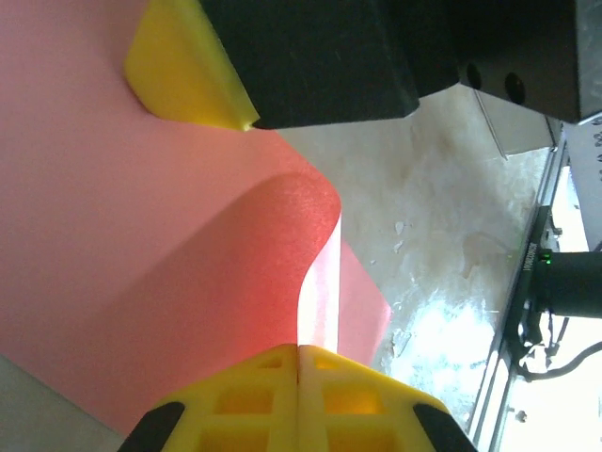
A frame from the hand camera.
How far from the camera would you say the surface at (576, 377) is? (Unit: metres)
0.492m
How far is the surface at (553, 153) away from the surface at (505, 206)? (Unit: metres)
0.256m
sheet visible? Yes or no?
yes
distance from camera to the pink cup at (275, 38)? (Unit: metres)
no pink cup in this image
